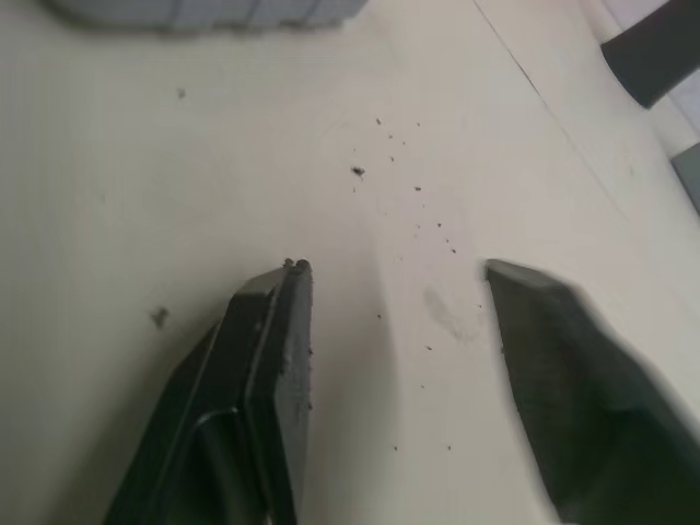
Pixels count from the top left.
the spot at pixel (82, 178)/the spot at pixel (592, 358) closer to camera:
spot at pixel (592, 358)
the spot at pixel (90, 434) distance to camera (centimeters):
7
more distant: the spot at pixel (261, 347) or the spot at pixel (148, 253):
spot at pixel (148, 253)
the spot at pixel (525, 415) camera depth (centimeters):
8
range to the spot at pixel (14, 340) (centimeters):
7
